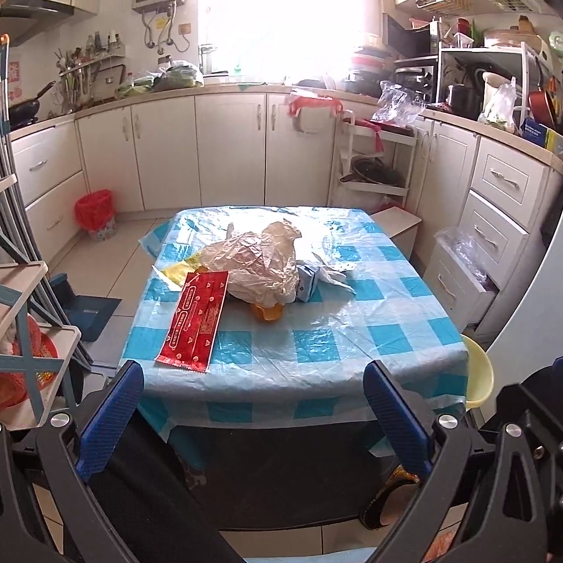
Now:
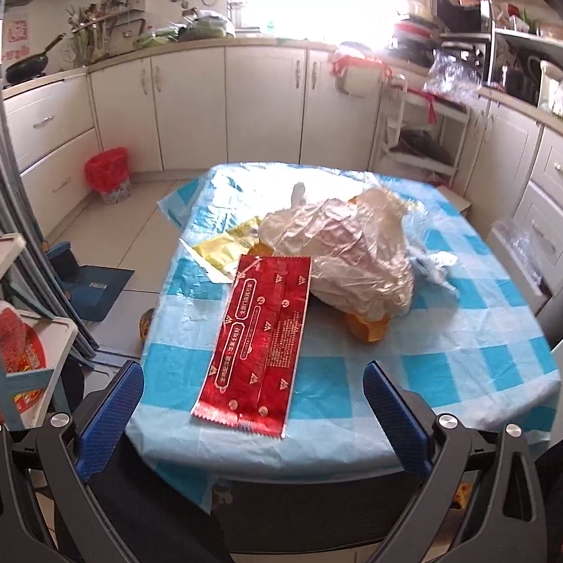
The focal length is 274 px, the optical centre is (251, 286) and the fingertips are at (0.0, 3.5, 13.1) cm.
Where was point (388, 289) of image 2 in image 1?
[275, 285]
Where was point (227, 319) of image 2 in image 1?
[177, 310]
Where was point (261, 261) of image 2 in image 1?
[199, 275]
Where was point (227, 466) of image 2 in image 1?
[173, 390]
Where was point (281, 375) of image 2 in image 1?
[206, 338]
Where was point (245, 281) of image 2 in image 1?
[189, 288]
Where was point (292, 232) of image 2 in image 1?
[219, 256]
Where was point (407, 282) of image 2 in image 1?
[291, 281]
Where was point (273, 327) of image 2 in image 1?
[203, 312]
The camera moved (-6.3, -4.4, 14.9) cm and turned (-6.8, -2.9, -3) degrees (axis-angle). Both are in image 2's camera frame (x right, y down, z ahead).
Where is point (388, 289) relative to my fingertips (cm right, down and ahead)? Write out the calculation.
Same point in image 1: (275, 285)
Lens distortion: too large to triangulate
Depth ≈ 20.8 cm
Right of the camera ≈ 11.4 cm
Down from the camera ≈ 0.2 cm
Offset = (right, down, depth) − fingertips = (11.4, 0.2, 20.8) − (0.0, 3.5, 13.1) = (11.4, -3.3, 7.7) cm
Between the fingers? no
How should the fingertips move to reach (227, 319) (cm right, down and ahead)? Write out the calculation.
Same point in image 1: (177, 310)
Lens distortion: small
With the camera's turn undone = (177, 310) rotated by (6.8, 2.9, 3) degrees = (192, 274)
Parallax in y = 274 − 319 = -45 px
Pixels from centre = 274 − 286 = -12 px
Depth = (focal length × move down − pixels from centre × move ahead) ÷ parallax = (274 × (-4.4) − (-12) × 14.9) ÷ (-45) = (-1205.6 − (-178.8)) ÷ (-45) = -1026.8 ÷ (-45) = 22.8 cm
Right of the camera = (x − centre x) × depth ÷ focal length = (227 − 251) × 22.8 ÷ 274 = -2.0 cm
Down from the camera = (y − centre y) × depth ÷ focal length = (319 − 286) × 22.8 ÷ 274 = 2.7 cm
Offset = (right, down, depth) − fingertips = (-2.0, 2.7, 22.8) − (0.0, 3.5, 13.1) = (-2.0, -0.8, 9.7) cm
Between the fingers? no
